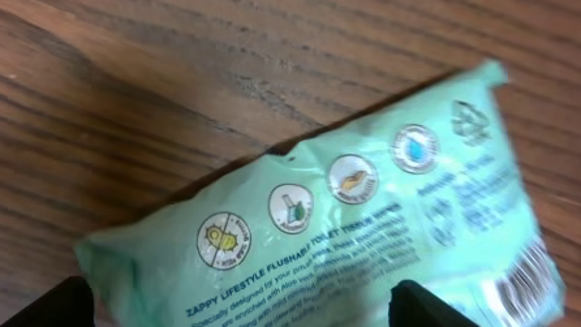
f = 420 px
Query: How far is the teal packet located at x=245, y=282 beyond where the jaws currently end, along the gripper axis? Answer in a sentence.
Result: Depth-wise, along the approach, the teal packet located at x=245, y=282 lies in front of the fingers by 0.008 m.
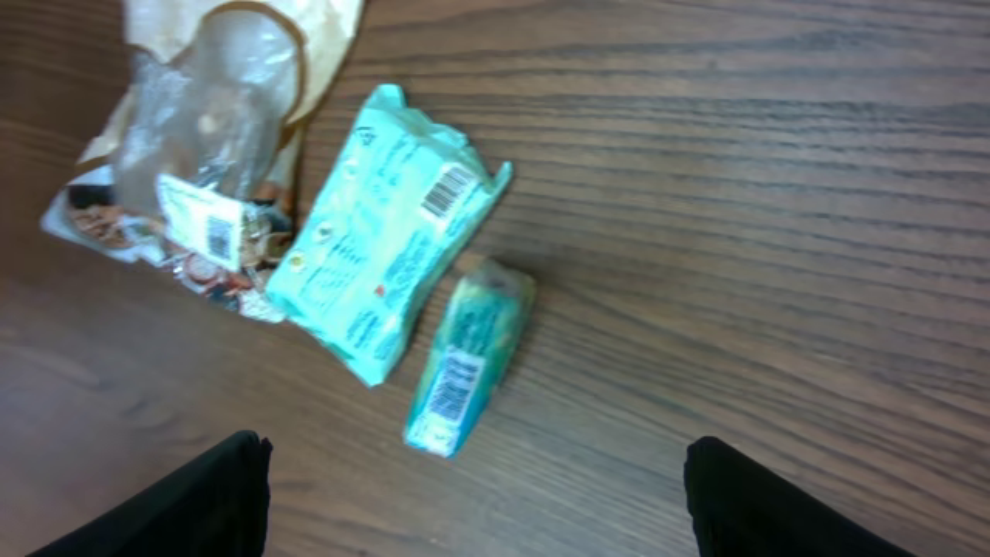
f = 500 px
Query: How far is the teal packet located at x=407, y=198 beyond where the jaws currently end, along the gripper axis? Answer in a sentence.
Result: Depth-wise, along the approach, the teal packet located at x=407, y=198 lies in front of the fingers by 0.146 m.
